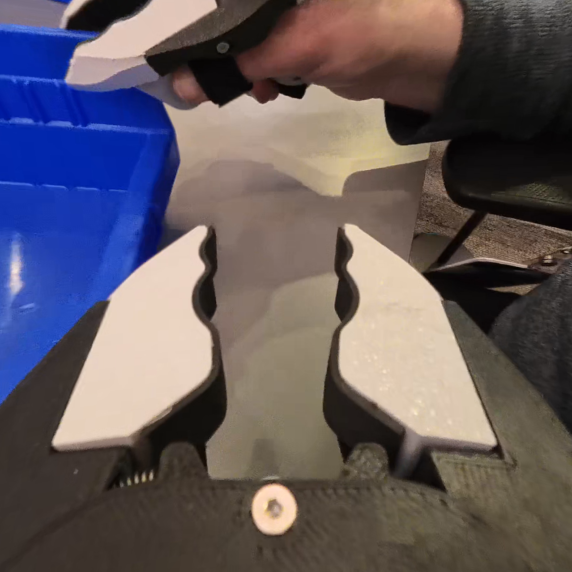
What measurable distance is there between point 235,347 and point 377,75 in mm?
174

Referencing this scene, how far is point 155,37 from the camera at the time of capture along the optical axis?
153 millimetres

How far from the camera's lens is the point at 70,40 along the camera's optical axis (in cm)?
16.9

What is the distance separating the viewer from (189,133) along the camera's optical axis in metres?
0.291

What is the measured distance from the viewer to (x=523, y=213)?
0.771 ft

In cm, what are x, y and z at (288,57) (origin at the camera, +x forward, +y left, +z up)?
(17.5, -0.1, 11.7)

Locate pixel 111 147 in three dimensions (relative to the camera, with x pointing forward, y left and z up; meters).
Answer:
(0.219, 0.111, 0.089)

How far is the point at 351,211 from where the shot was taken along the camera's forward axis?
26.4 centimetres

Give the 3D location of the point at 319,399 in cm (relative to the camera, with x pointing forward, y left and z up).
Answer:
(19.6, -1.8, -5.9)

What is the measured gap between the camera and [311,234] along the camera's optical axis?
9.85 inches

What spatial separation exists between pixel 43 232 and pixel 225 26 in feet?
0.574

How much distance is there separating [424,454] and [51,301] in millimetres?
217

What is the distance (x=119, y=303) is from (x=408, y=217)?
22.8 centimetres

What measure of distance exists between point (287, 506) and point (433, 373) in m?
0.039

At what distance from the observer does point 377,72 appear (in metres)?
0.196

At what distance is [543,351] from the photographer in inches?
6.93

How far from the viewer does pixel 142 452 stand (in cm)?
6.4

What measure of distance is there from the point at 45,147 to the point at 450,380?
0.260 metres
